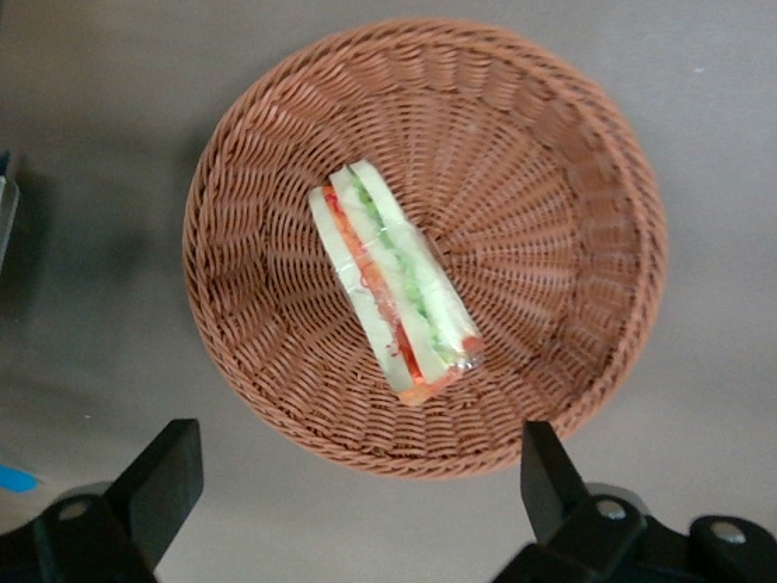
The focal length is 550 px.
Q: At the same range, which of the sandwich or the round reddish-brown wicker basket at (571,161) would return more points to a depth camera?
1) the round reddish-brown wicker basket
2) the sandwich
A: 1
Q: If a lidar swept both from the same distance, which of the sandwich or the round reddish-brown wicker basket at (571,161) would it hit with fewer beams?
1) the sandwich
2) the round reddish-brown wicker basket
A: 1
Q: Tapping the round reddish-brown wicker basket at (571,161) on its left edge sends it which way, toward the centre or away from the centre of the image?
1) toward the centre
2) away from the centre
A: 2
